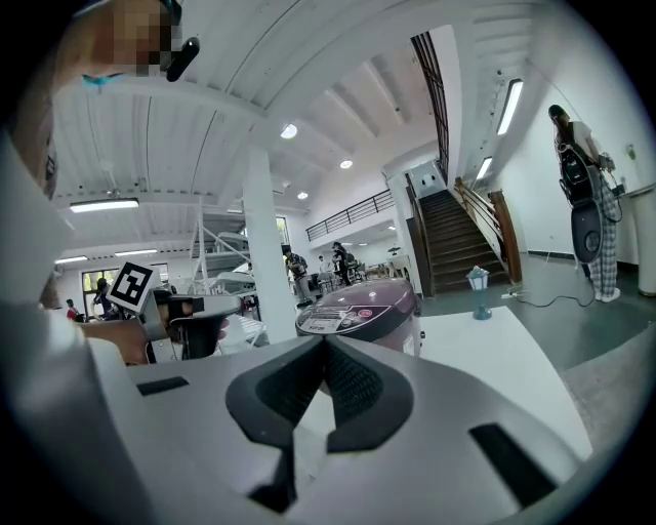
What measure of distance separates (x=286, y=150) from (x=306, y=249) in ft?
16.099

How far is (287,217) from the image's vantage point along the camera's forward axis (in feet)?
26.256

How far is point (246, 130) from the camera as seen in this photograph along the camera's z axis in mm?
1448

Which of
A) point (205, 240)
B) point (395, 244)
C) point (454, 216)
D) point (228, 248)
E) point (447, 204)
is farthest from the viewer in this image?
point (395, 244)

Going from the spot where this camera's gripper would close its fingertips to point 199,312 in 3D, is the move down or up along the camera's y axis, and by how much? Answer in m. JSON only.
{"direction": "down", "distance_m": 0.021}

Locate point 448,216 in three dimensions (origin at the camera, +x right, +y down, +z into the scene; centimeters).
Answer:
(322.0, -115.1, 343.0)

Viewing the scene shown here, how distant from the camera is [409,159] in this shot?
575.1cm

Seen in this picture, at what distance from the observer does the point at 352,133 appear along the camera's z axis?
569.8cm

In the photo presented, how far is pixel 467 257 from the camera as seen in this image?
2228 millimetres

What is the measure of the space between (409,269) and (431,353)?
2.417 m

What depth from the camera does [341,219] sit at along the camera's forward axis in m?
7.715

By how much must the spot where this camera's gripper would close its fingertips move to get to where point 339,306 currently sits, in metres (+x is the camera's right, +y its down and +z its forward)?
(0.033, 0.044, 0.210)

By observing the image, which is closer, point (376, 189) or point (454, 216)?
point (454, 216)

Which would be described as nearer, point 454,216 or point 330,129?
point 454,216

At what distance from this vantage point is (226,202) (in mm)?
2413

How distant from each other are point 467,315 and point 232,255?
1840mm

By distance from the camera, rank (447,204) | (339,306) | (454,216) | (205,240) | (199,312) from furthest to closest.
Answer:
(447,204) → (454,216) → (205,240) → (339,306) → (199,312)

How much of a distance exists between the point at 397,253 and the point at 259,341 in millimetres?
5283

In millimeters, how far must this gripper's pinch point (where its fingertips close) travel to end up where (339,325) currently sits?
162

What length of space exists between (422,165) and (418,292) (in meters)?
6.983

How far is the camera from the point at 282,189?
22.613 ft

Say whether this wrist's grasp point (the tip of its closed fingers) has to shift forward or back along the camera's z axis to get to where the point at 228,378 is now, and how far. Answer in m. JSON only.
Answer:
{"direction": "back", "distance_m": 0.048}

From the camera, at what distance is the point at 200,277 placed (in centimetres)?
212.5

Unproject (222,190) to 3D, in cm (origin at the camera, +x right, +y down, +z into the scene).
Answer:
(-177.9, -119.3, 222.0)

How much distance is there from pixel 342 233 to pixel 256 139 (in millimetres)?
6487

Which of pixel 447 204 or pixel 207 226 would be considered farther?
pixel 447 204

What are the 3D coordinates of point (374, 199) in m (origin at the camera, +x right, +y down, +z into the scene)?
(2.180, -2.799, 6.710)
